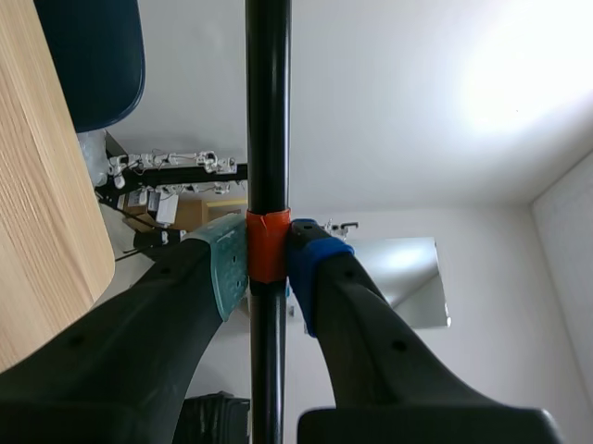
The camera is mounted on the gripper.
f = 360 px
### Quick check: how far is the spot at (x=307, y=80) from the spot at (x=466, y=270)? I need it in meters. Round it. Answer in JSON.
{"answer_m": 1.7}

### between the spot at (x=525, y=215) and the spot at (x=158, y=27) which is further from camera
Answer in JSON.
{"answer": "spot at (x=525, y=215)"}

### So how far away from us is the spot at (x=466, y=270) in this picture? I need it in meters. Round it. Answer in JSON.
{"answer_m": 2.4}

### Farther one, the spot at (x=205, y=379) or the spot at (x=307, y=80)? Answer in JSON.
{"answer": "spot at (x=205, y=379)"}

